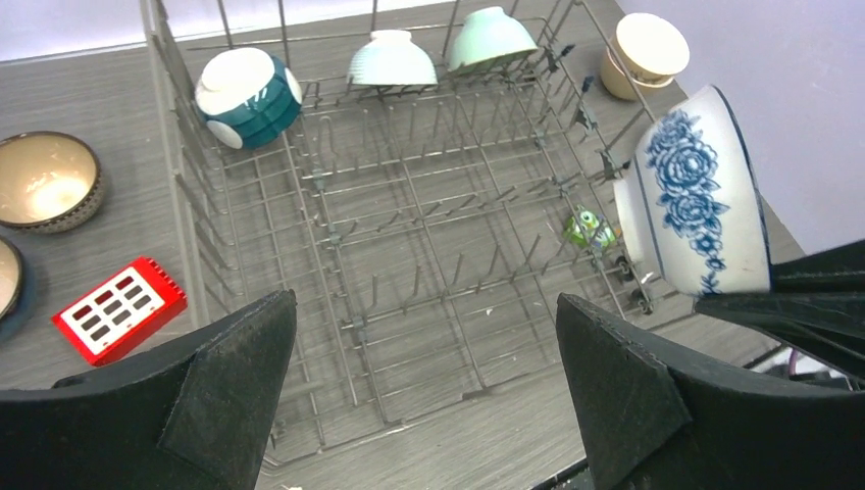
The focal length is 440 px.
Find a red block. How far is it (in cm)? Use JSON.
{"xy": [124, 310], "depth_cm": 43.2}
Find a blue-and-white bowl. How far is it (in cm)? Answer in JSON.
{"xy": [689, 204], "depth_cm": 20.3}
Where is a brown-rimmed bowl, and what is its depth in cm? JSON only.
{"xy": [52, 186], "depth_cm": 46.6}
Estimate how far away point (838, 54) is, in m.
0.583
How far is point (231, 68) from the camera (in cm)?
46.1
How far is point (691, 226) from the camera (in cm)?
20.3
